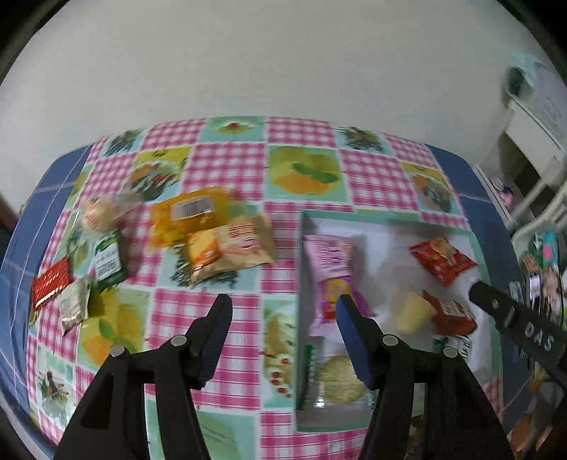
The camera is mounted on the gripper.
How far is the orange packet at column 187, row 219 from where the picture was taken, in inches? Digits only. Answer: 8.6
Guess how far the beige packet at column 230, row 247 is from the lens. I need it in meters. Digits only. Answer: 0.203
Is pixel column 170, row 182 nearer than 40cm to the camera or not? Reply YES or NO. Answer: YES
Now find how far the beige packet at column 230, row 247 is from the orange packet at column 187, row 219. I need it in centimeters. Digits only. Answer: 6.3
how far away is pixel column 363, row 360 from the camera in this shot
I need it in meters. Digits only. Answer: 0.069
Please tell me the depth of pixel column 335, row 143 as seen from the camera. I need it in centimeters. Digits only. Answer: 34.9
